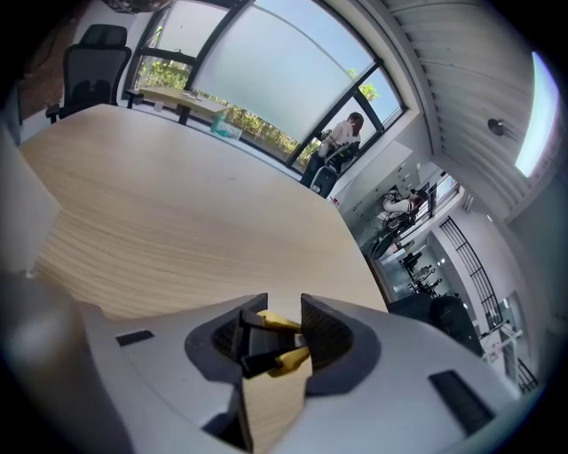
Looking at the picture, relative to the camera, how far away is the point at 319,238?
1.082ft

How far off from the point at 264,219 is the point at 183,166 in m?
0.188

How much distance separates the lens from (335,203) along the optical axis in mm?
2115

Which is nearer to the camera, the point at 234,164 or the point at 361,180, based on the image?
the point at 234,164

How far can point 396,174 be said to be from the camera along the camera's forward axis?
1520 mm

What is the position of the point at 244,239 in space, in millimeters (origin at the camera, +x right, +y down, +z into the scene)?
(-57, 16, 194)

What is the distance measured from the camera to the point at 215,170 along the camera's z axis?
25.0 centimetres

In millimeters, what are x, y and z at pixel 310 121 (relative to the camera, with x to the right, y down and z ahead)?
(385, -1515, 1591)

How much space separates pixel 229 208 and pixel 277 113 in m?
1.966

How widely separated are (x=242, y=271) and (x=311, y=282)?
0.122 meters

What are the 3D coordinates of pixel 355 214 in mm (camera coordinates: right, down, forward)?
(1197, -242, 2060)

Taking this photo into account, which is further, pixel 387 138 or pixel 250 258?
pixel 387 138

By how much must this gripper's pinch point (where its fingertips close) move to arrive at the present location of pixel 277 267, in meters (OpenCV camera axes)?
(-0.002, 0.005, 0.091)

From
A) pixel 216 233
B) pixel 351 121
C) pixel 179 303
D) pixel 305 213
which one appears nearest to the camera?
pixel 179 303

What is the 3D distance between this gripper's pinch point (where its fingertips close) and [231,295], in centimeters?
6.2

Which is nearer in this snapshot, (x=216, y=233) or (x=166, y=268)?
(x=166, y=268)

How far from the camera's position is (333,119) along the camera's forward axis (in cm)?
154.2

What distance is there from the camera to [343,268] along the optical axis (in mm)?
309

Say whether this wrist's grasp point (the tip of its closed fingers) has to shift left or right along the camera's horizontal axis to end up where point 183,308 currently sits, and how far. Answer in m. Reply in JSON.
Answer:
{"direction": "left", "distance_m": 0.089}

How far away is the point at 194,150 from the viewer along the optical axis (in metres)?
0.253

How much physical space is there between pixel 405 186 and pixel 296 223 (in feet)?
8.215

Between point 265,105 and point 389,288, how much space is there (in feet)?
11.651

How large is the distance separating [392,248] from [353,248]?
6.299m

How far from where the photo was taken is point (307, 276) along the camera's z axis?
22.3 cm

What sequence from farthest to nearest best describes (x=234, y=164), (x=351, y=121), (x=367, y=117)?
1. (x=367, y=117)
2. (x=351, y=121)
3. (x=234, y=164)

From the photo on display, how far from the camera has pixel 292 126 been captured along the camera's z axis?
162.9 cm

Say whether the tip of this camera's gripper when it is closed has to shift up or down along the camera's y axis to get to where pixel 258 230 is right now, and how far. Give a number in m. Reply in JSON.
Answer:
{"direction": "up", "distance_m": 0.051}
